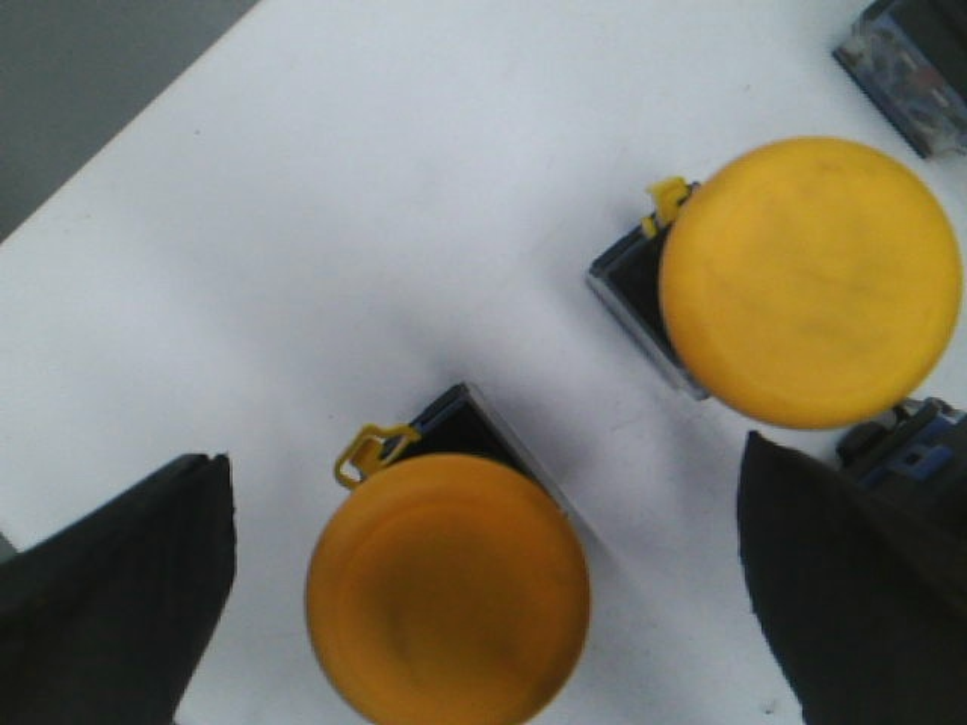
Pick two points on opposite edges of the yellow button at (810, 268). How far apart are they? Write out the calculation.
Physical span ≈ 3.7 cm
Endpoints: (810, 138), (810, 426)
Span in the image = 426 − 138 = 288 px
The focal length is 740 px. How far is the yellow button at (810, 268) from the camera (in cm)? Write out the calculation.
Distance from the camera = focal length × physical span / span in the image = 740 × 3.7 / 288 = 9.5 cm
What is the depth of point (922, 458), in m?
0.14
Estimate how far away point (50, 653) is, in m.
0.06
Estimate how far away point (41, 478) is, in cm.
17.0
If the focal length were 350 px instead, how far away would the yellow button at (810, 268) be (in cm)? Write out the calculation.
Distance from the camera = focal length × physical span / span in the image = 350 × 3.7 / 288 = 4.5 cm
